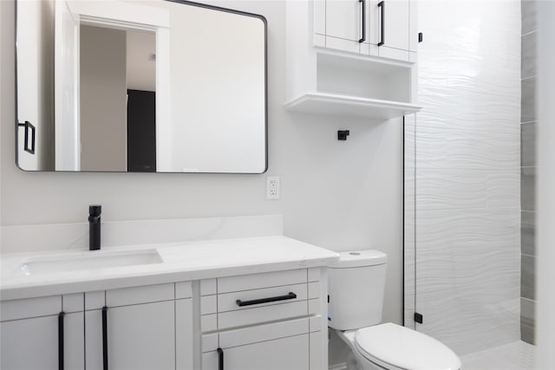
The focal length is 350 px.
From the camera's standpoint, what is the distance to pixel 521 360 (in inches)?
66.6

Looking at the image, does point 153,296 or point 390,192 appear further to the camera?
point 390,192

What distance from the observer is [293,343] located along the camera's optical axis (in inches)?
49.6

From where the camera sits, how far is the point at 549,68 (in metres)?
0.42

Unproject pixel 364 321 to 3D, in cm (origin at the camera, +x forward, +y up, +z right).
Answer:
(175, -68, 43)

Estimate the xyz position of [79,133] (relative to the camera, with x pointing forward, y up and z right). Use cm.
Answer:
(143, 21, -80)

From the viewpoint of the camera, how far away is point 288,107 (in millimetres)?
1754

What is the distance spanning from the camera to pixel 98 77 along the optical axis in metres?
1.46

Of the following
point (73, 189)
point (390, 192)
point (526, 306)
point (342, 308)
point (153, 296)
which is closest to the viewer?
point (526, 306)

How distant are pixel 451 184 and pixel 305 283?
4.16 feet

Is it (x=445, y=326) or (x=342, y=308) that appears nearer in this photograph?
(x=342, y=308)

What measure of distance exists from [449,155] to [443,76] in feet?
1.50

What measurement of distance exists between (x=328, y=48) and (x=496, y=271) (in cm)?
157

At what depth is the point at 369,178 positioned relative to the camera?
1.98m

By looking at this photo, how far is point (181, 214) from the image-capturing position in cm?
161

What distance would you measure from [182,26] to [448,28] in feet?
4.92

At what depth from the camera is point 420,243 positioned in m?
2.04

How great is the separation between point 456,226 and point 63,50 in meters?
2.17

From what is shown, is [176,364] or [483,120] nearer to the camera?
[176,364]

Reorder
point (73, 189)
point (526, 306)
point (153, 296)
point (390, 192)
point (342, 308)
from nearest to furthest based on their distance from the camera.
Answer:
point (526, 306), point (153, 296), point (73, 189), point (342, 308), point (390, 192)

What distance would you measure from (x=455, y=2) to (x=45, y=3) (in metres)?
2.08

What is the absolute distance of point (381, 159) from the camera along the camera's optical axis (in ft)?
6.57

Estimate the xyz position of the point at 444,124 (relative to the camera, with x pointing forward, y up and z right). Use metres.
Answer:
(2.06, 0.35, 0.97)
